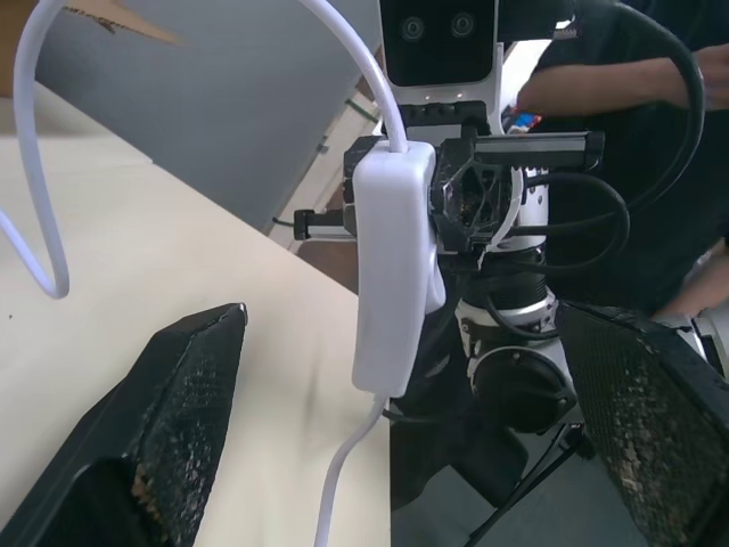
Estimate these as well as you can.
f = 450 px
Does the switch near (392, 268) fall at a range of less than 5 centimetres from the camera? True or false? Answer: false
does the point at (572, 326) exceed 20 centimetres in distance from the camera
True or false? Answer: false
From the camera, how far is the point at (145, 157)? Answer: 67.6 centimetres
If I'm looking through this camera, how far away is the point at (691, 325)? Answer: 27.3 centimetres
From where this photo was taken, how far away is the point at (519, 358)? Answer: 32.1 centimetres
